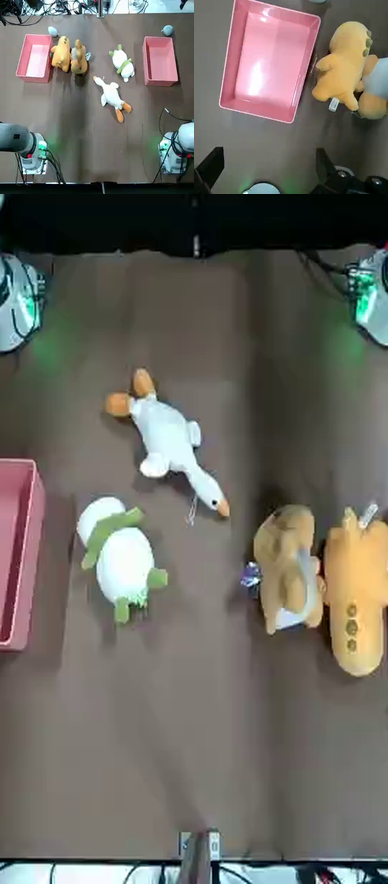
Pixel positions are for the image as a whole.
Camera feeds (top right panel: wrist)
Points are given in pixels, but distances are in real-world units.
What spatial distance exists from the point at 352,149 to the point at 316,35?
0.47 meters

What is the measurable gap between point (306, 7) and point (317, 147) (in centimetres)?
51.1

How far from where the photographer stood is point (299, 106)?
1.942ft

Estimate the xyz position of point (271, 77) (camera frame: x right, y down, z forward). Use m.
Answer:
(-0.069, -0.070, 0.562)

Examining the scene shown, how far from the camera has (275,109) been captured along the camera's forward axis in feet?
1.88

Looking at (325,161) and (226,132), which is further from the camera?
(226,132)

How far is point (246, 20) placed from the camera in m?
0.51

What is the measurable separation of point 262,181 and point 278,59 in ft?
1.70

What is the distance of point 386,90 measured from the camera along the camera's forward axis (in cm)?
48.4

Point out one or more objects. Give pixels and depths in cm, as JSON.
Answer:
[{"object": "bright yellow plush", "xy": [343, 65], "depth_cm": 46.0}]

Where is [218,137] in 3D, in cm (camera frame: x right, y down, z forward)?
(-28.8, 16.1, 60.3)

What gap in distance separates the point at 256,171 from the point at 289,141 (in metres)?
0.20

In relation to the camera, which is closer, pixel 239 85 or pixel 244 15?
pixel 244 15

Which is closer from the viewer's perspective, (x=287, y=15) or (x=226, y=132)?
(x=287, y=15)

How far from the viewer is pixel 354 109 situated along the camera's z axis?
1.506 ft

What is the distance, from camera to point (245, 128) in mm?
601

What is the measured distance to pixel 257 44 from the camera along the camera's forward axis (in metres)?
0.53

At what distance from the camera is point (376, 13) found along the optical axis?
0.54m
